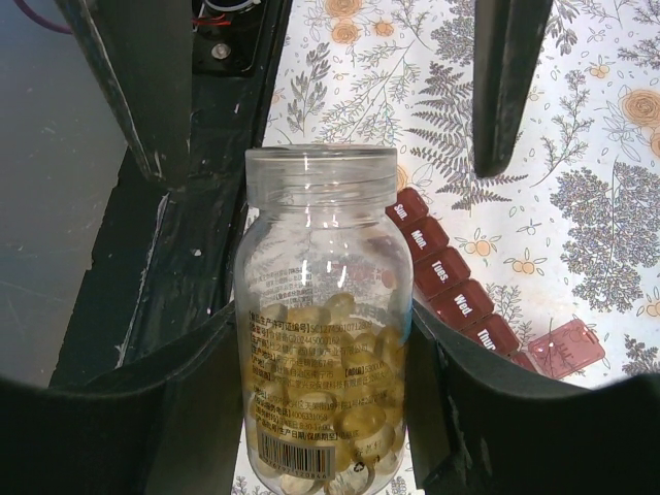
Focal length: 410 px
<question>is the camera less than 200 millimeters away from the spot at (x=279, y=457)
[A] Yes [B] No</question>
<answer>A</answer>
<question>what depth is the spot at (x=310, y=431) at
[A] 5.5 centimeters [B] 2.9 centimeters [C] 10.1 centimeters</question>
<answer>C</answer>
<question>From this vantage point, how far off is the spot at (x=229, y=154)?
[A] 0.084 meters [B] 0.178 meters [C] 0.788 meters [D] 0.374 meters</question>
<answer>D</answer>
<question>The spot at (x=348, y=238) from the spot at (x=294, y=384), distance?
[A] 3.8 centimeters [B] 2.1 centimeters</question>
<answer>A</answer>
